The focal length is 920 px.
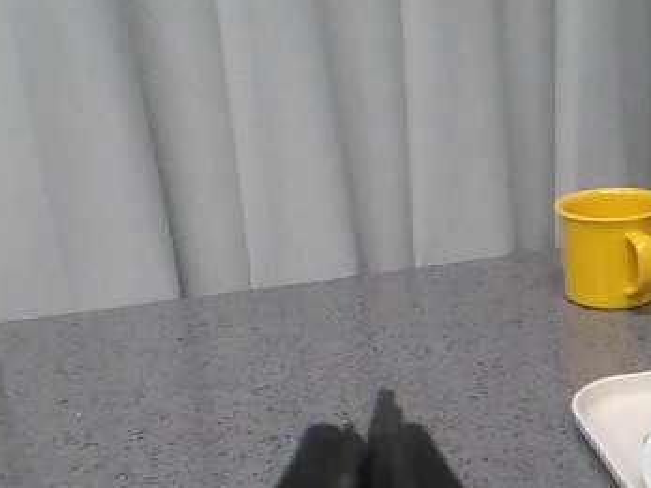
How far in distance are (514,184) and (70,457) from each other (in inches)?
16.84

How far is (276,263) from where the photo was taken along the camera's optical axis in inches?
29.99

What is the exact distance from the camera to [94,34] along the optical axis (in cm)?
69.1

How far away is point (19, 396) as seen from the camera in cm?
61.2

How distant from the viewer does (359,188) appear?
76.3 cm

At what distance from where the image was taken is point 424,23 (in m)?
0.71

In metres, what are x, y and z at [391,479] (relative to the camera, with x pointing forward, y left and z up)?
(0.102, -0.007, -0.026)

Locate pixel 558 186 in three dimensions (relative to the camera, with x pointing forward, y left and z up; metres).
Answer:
(0.764, -0.195, 0.048)

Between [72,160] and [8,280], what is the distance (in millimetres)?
112

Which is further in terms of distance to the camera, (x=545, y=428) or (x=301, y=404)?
(x=301, y=404)

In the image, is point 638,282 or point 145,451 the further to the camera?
point 638,282

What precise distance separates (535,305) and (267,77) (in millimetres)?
266

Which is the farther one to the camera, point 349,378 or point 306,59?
point 306,59

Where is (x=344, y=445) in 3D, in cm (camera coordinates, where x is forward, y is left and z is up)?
(11.1, -0.2, -2.4)

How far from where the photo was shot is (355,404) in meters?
0.55

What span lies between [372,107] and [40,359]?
12.54 inches

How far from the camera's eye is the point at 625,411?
0.50 meters

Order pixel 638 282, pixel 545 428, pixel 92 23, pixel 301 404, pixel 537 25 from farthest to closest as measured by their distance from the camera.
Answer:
pixel 537 25 → pixel 92 23 → pixel 638 282 → pixel 301 404 → pixel 545 428

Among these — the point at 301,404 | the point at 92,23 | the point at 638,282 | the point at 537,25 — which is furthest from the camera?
the point at 537,25

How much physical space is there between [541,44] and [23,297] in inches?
18.16

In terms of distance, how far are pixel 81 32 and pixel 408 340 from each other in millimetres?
326

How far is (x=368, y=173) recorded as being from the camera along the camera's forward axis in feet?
2.50

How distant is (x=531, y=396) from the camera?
0.53 m
